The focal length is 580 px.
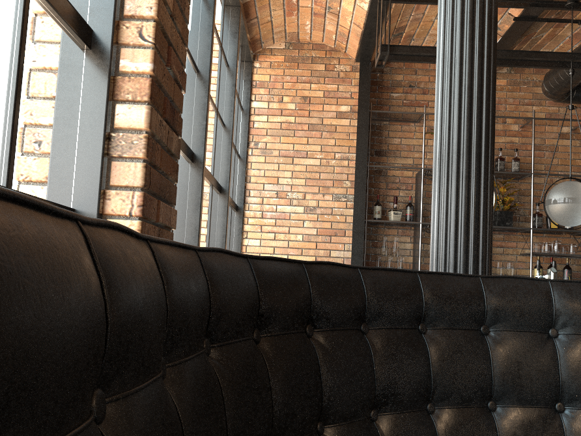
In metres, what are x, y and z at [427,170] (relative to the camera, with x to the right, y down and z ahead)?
(1.45, -0.50, 6.13)

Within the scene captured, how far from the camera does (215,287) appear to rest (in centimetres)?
77

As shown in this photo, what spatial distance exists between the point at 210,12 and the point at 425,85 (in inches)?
138

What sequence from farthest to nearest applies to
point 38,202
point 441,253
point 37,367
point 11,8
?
point 441,253 → point 11,8 → point 38,202 → point 37,367

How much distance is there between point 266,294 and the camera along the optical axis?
94 cm

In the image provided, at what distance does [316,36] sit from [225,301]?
559 cm

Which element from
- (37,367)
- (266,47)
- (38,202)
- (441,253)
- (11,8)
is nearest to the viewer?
(37,367)

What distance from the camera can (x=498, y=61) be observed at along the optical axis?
4.51 metres

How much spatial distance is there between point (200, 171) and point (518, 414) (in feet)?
8.23

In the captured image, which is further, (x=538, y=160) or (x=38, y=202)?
(x=538, y=160)

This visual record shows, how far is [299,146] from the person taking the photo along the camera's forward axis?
6009mm

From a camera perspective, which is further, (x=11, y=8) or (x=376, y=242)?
(x=376, y=242)

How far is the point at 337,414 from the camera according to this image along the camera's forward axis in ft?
3.50

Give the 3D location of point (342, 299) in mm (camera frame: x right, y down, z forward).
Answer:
(105, 162, 1149)

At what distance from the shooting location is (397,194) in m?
6.34

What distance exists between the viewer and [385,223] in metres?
6.31

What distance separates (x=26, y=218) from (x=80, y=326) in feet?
0.22

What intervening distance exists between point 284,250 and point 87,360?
5.57 m

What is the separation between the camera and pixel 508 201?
5994 mm

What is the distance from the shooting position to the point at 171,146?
2.08 metres

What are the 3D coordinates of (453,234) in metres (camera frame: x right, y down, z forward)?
(0.53, 0.06, 1.88)

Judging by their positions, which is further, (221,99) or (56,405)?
(221,99)

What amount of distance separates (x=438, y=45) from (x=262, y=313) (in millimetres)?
1449
